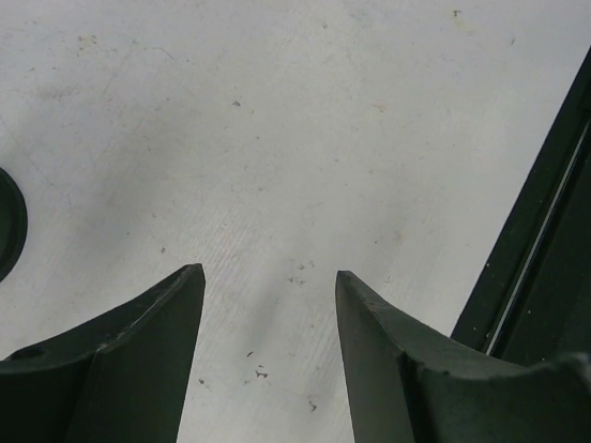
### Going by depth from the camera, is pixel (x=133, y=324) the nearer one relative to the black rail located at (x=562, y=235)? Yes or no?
yes

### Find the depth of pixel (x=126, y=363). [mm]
Roughly 81 mm from the viewpoint.

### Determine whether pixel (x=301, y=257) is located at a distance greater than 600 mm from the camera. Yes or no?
no

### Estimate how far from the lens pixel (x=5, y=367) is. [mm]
Depth: 59 mm.

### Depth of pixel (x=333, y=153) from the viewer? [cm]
I'd say 32.0 cm.

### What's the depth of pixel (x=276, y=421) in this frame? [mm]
293 mm from the camera.

